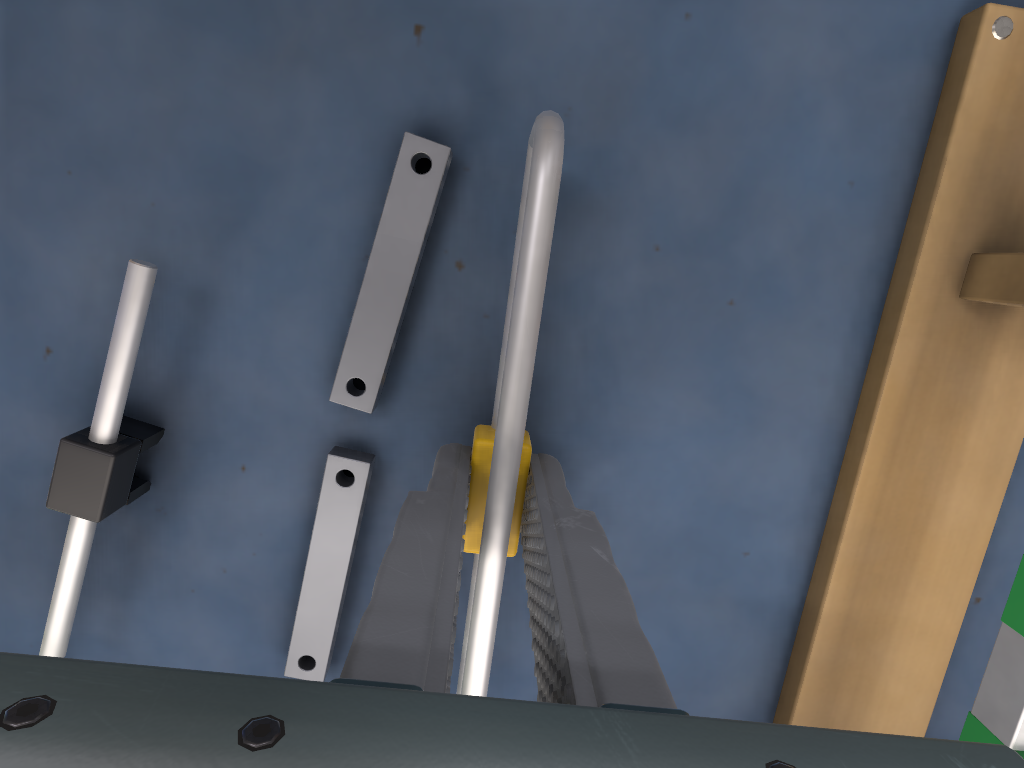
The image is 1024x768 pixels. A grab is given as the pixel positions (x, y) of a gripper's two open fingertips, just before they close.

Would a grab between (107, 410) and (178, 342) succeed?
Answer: No

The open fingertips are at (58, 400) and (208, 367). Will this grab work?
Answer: Yes

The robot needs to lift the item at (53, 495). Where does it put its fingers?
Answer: [[98, 367], [184, 394]]

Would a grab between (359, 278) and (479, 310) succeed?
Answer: No

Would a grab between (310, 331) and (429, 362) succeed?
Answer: Yes

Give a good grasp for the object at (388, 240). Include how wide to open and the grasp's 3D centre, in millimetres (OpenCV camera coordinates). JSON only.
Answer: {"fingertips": [[351, 246], [445, 260]], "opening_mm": 33, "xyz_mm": [-40, -46, 207]}

